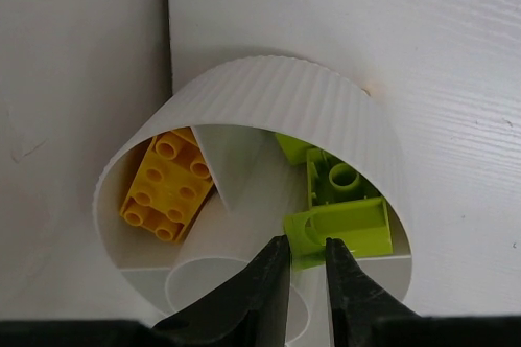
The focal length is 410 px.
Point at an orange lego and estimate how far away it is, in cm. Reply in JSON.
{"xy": [171, 184], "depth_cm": 18.2}
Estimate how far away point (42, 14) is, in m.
0.141
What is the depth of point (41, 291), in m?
0.179
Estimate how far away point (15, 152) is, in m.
0.144
